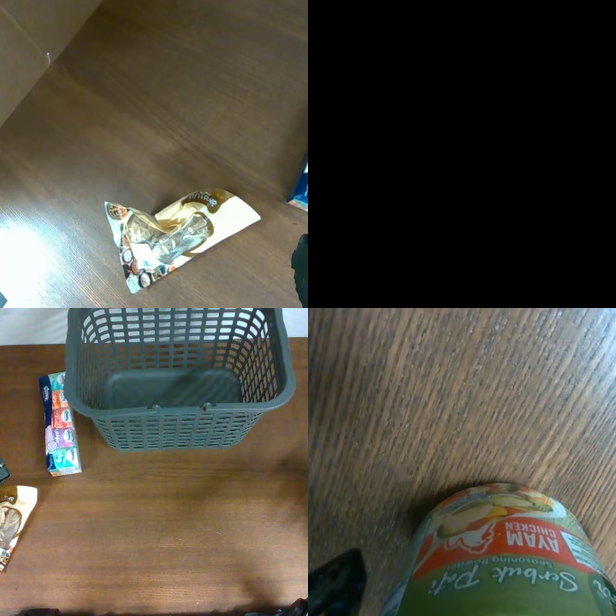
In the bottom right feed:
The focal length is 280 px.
**Question:** Based on the wrist camera, what up or down move of the end effector aligns it with the green seasoning jar at (509,556) in centimeters?
**Answer:** 2.9 cm up

**Question:** What's the depth to the green seasoning jar at (509,556) in centimeters?
**Answer:** 5.8 cm

**Question:** What lateral offset do the fingertips have to make up to be aligned with the green seasoning jar at (509,556) in centimeters?
**Answer:** 0.3 cm right

